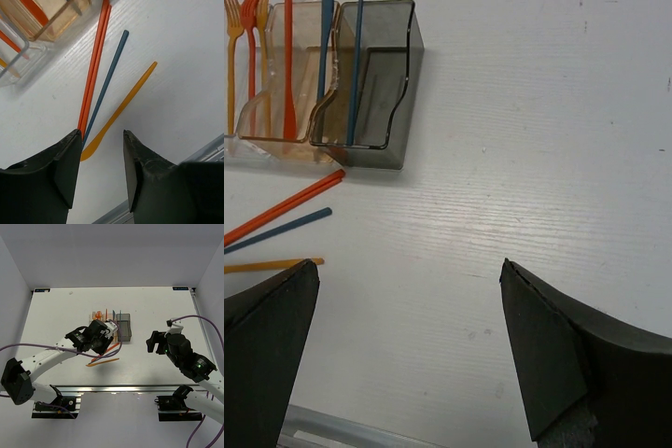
Q: How far apart sideways are the gripper tips and the loose utensils located at [265, 233], and in what direction?
A. left 17.3 cm B. right 17.3 cm
A: A
Q: Does the TCP fall short of the loose utensils located at [265, 233] after 20 cm along its heading?
A. Yes B. No
A: B
